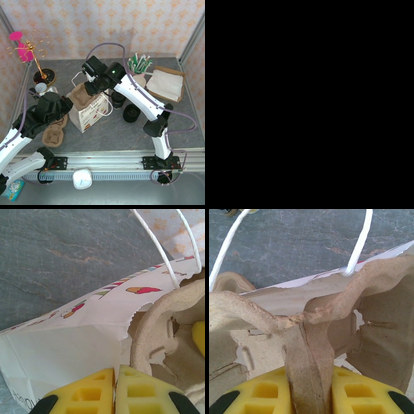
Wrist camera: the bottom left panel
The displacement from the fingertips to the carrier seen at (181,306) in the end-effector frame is 4.2 centimeters to the right, 2.7 centimeters up and 3.3 centimeters forward.
